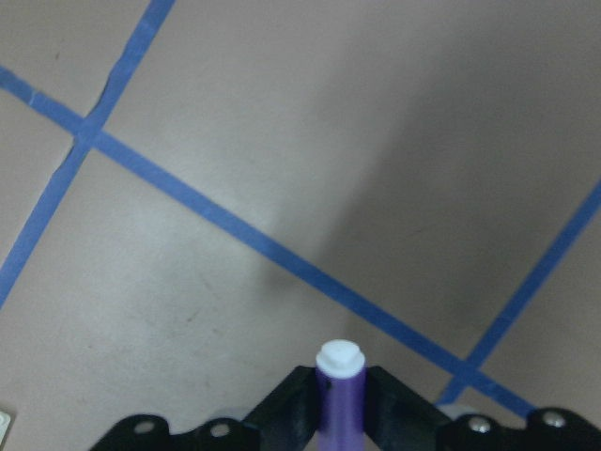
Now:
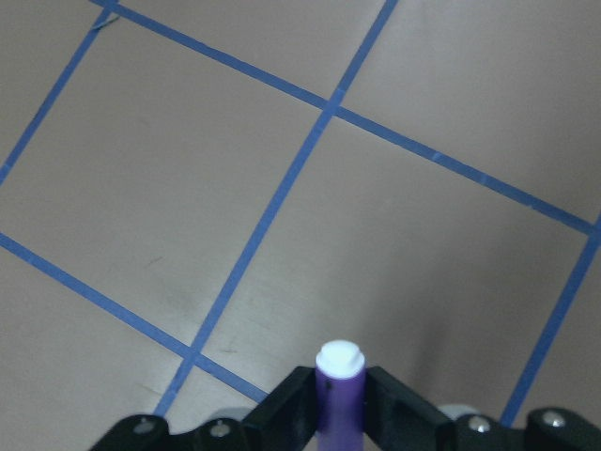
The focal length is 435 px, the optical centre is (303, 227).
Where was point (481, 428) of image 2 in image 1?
on the gripper
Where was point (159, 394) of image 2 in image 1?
hidden
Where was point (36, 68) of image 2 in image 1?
out of view
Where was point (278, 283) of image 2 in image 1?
out of view
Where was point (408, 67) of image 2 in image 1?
out of view
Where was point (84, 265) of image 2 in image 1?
[302, 228]
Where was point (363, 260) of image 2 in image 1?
out of view
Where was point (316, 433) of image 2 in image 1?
on the gripper
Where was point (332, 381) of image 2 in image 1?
on the gripper
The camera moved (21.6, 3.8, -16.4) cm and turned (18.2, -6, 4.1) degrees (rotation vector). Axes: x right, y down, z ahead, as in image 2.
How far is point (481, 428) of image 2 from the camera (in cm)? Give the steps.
In image 1: it moves with the camera, so can't triangulate
Depth by eye ~ 10.6 cm
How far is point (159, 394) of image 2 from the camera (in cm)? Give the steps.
In image 1: hidden, so can't triangulate
Depth by eye ~ 35.7 cm
